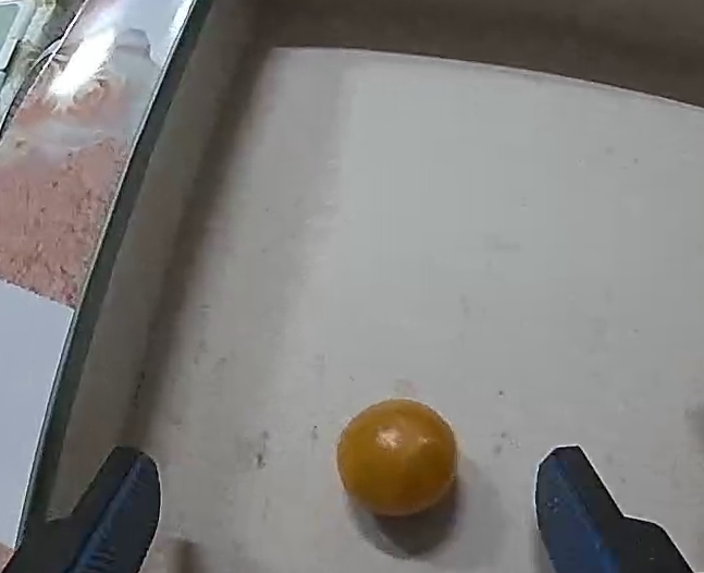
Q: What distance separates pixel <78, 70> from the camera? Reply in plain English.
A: Pixel <78, 70> lies at roughly 178 mm from the camera.
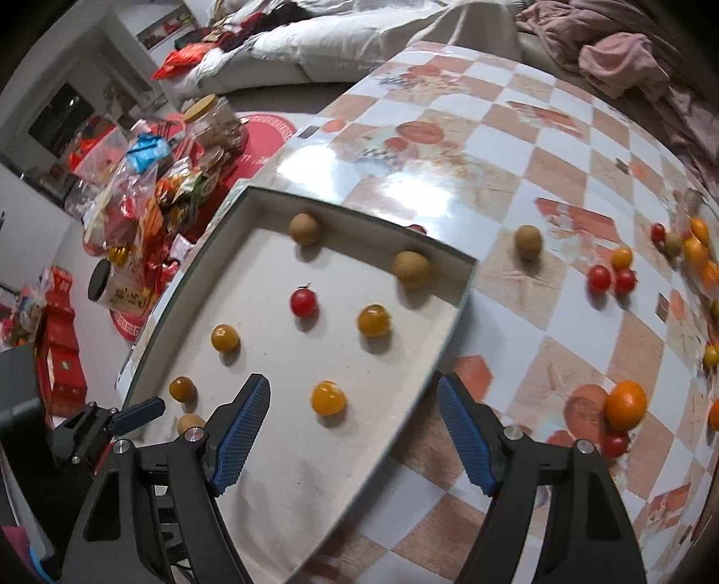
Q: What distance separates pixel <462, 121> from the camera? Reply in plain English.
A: Pixel <462, 121> lies at roughly 237 mm from the camera.
